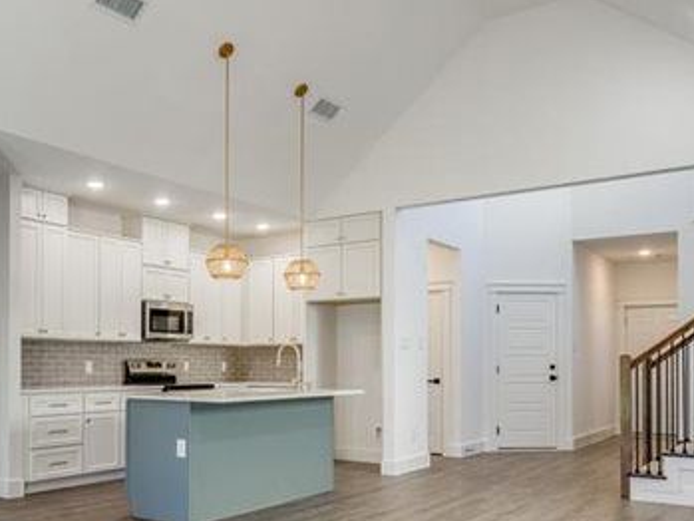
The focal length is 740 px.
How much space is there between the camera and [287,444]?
6.15 meters

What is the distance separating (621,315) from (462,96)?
7413 millimetres

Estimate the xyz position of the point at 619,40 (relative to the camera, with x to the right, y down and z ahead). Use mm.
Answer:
(2169, -1774, 7165)

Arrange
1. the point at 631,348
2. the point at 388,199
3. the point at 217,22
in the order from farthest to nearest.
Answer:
the point at 631,348
the point at 388,199
the point at 217,22

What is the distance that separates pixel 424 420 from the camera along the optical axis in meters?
8.65

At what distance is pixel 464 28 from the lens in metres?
7.73

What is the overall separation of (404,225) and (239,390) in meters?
2.76

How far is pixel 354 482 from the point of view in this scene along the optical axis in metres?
7.29

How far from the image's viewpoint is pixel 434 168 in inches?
311

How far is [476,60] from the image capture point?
7823 mm

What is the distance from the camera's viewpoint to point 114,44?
5209 millimetres

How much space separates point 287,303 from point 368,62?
9.79 feet

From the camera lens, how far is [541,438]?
34.8ft

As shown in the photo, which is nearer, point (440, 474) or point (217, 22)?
point (217, 22)

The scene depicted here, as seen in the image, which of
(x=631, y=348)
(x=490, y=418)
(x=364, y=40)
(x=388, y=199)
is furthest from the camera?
(x=631, y=348)

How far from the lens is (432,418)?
9836 millimetres

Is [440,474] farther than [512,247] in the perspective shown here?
No

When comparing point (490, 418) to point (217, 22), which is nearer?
point (217, 22)

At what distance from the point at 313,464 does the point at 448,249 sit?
4288 mm

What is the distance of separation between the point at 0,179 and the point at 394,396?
4495 mm

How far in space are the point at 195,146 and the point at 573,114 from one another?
333cm

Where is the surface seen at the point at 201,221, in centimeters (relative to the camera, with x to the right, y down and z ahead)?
(-170, -42, 841)

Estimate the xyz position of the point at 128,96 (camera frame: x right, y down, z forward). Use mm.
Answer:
(-1704, -1238, 5665)
